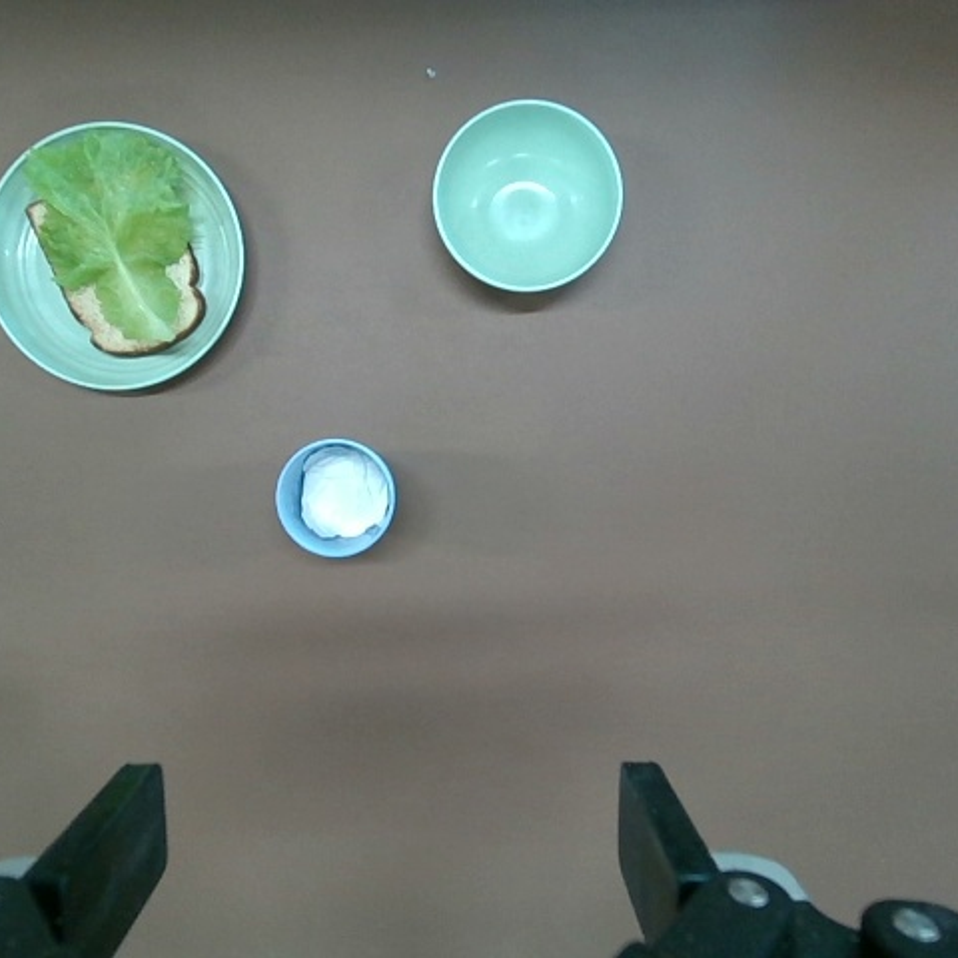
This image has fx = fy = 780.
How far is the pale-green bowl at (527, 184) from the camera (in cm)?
54.6
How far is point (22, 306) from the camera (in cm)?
59.0
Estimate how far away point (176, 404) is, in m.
0.61
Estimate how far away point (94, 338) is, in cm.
59.1
